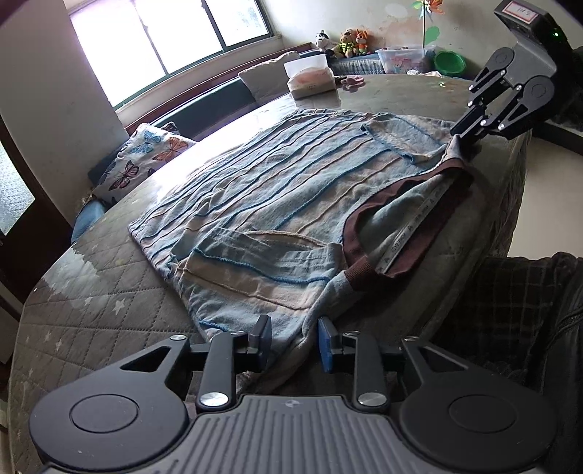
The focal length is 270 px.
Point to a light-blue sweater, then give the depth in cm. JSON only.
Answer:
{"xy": [277, 189], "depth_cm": 30.8}

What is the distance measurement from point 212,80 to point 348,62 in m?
1.224

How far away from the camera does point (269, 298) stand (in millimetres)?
190

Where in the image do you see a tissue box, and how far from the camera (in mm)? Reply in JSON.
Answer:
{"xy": [311, 78], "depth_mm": 606}

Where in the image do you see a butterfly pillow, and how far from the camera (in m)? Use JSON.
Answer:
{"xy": [141, 160], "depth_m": 1.364}

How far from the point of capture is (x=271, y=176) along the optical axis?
1.113ft

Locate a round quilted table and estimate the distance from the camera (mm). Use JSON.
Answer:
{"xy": [90, 292], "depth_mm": 322}

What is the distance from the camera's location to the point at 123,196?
1.302 m

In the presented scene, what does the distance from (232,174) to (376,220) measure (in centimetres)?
26.9

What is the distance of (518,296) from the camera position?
209 mm

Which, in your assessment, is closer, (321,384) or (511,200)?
(321,384)

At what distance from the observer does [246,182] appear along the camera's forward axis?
1.177ft

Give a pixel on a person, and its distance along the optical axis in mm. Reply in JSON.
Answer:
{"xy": [510, 309], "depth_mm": 213}

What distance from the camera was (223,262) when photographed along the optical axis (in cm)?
21.6

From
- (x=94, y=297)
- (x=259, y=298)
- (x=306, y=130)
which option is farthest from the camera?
(x=306, y=130)

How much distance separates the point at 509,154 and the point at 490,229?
147 mm

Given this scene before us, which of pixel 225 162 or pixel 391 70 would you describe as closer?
pixel 225 162

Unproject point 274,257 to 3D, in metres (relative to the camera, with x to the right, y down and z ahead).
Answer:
(-0.016, 0.001, 0.211)

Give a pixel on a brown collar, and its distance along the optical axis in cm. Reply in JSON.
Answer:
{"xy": [367, 214], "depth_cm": 21.6}

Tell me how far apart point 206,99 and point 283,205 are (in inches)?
75.50

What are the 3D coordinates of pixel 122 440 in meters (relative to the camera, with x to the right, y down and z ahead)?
(-0.038, 0.041, 0.041)

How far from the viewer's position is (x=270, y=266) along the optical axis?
0.207m

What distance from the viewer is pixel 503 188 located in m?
0.205
